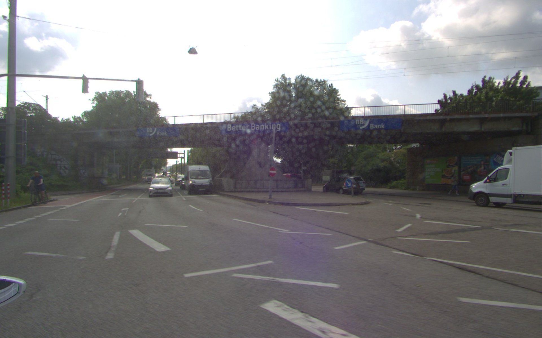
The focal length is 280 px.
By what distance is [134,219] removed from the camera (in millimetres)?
10060

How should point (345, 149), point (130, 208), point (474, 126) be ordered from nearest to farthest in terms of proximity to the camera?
point (130, 208) → point (474, 126) → point (345, 149)

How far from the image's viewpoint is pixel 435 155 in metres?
27.8

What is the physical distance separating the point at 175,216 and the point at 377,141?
27215mm

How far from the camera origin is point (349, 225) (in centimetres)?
857

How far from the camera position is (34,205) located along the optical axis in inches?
580

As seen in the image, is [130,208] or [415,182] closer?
[130,208]

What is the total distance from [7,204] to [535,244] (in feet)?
68.6

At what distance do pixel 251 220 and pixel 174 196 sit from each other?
13.4m

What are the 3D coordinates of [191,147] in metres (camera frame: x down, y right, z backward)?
(-3.60, -11.24, -38.82)

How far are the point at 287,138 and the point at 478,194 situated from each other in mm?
17033

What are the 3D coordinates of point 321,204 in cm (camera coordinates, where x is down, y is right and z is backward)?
(151, 263, -1454)

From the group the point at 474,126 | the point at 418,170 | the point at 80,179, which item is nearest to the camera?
the point at 474,126

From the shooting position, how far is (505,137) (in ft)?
73.2

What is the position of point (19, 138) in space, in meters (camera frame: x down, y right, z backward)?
(-2.11, -15.43, -16.99)

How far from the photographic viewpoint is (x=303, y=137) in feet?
92.9

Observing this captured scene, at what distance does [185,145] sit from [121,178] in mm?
32389

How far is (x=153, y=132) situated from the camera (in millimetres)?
29070

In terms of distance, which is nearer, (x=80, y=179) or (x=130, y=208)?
(x=130, y=208)

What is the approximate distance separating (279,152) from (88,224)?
52.5m

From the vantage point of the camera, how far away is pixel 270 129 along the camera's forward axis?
25987 mm

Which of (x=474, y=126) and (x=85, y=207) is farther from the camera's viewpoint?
(x=474, y=126)

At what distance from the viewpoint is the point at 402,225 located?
859cm
